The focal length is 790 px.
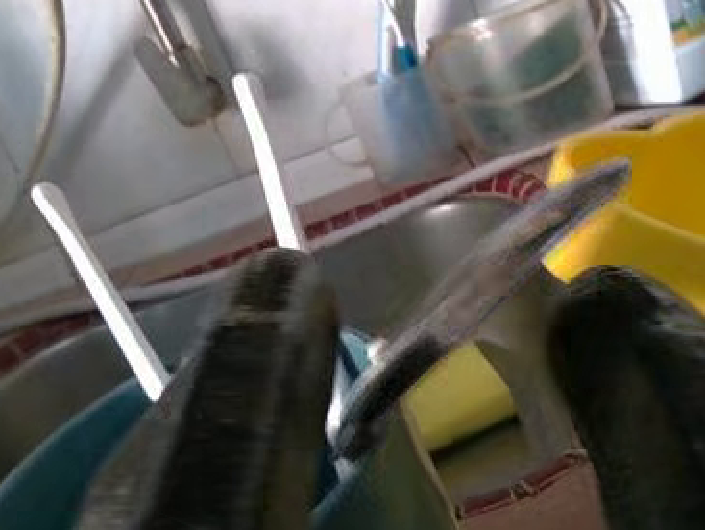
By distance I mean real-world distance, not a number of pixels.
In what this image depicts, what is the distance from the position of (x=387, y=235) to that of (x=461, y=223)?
54mm

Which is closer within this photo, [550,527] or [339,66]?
[550,527]

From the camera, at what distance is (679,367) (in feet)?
0.241

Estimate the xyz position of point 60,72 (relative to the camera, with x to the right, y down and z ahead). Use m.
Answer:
(-0.207, -0.138, 0.553)

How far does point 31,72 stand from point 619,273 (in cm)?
59.3

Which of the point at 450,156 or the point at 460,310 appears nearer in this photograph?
the point at 460,310

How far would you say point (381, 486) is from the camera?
0.384 feet

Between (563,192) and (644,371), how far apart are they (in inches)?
0.95

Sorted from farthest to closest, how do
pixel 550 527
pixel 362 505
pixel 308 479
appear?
pixel 550 527 > pixel 362 505 > pixel 308 479

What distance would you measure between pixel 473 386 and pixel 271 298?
472mm

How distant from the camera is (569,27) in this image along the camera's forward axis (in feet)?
1.586

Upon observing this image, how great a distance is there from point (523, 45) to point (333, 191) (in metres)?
0.210

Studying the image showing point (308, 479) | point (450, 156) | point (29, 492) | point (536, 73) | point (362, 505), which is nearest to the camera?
point (308, 479)

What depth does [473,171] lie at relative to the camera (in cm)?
52.3

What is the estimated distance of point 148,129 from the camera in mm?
612

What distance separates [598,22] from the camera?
494 millimetres

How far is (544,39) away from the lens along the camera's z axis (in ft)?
1.574

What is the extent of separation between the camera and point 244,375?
0.073m

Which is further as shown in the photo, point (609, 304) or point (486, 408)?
point (486, 408)

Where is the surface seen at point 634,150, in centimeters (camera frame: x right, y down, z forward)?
(6.1, -2.5, 16.4)

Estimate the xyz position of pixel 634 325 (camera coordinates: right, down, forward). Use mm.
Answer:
(31, 6, 82)

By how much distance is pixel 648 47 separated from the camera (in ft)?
1.647

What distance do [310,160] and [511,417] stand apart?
256 mm
